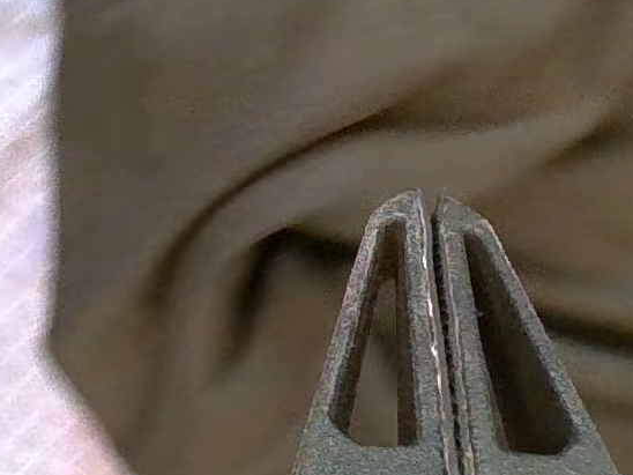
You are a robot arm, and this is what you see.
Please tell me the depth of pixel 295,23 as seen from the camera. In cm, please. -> 17.6
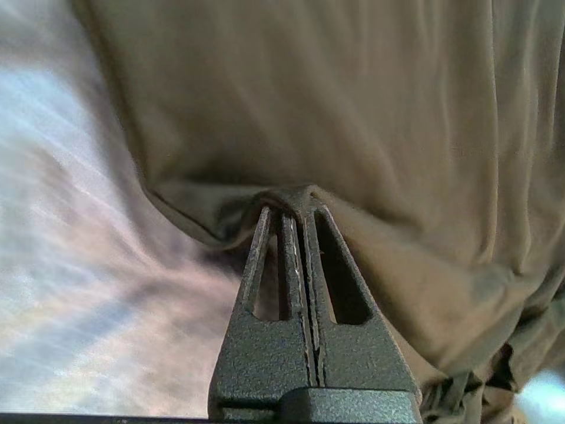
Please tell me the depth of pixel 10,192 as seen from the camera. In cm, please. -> 11.0
